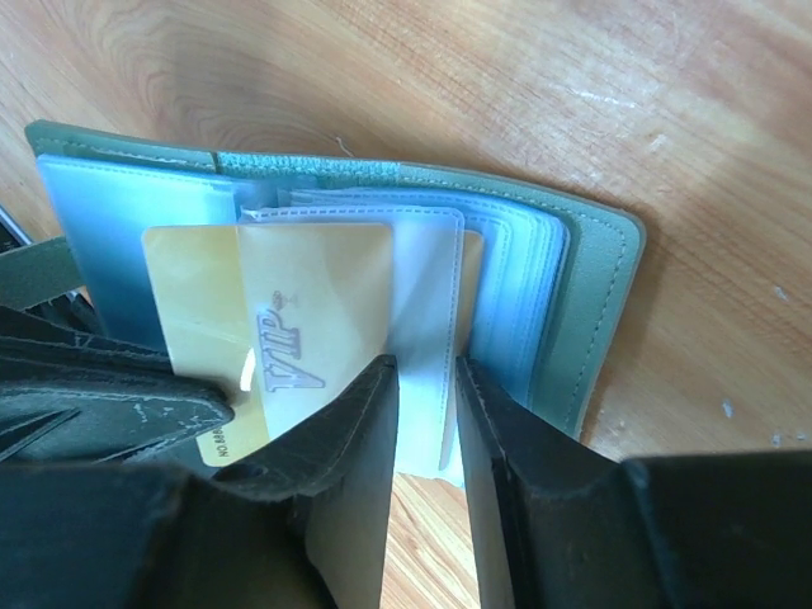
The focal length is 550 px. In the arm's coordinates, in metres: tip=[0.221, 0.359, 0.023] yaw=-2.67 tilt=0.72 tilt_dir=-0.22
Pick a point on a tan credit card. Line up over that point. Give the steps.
Tan credit card: pixel (316, 267)
Spot straight below the gripper: (414, 367)
Offset right in the image ≈ -0.016 m
Offset up in the image ≈ 0.031 m
Image right, in the arm's axes = (cos(yaw), sin(yaw)) = (cos(-2.67), sin(-2.67)) = (-0.891, -0.454)
Image up, in the arm's axes = (-sin(yaw), cos(yaw)) = (0.454, -0.891)
Move = offset right × image right + offset up × image up = -0.016 × (-0.891, -0.454) + 0.031 × (0.454, -0.891) = (0.028, -0.020) m
Goal = tip + move = (0.221, 0.359) + (0.028, -0.020) = (0.249, 0.339) m
Length of the move = √(0.028² + (-0.020)²) = 0.034 m
Already lined up (within 0.02 m)? 0.034 ≥ 0.02, so no
